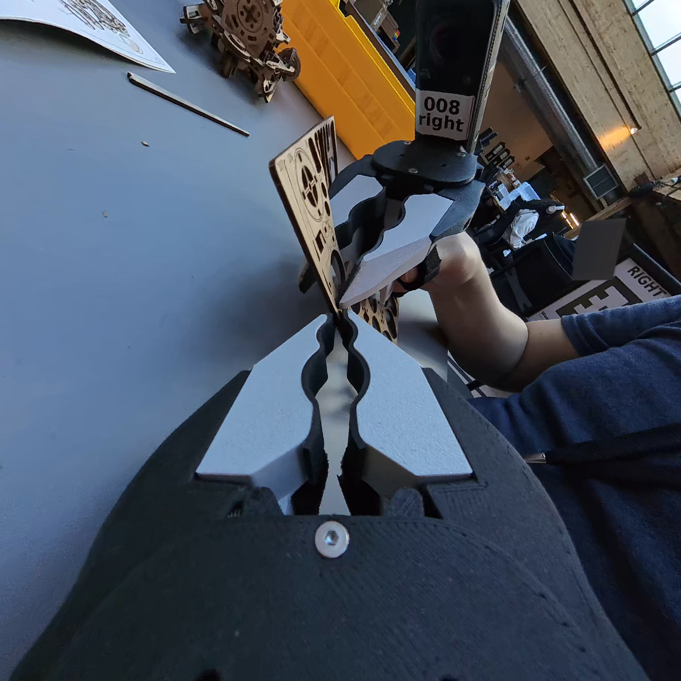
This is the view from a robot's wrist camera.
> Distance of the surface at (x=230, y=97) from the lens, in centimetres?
about 28.8 centimetres
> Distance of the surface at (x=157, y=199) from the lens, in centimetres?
about 16.9 centimetres
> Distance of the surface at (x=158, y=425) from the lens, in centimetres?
about 11.6 centimetres
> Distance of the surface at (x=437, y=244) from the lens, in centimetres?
about 23.1 centimetres
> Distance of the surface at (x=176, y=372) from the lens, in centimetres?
about 13.1 centimetres
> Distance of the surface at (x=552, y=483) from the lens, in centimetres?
about 22.0 centimetres
